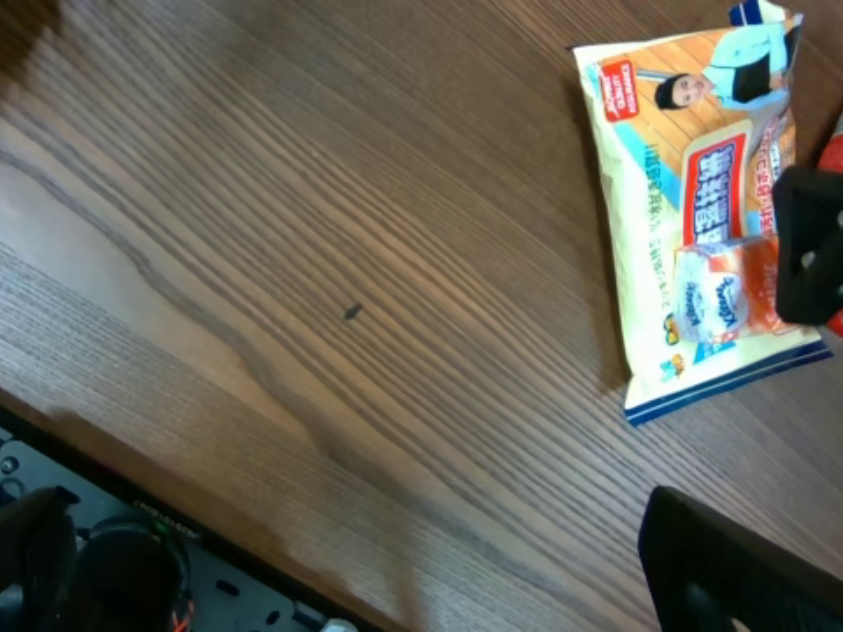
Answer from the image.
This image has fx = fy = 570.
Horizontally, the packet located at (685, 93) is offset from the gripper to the right.
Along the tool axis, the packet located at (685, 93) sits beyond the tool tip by 9 inches.
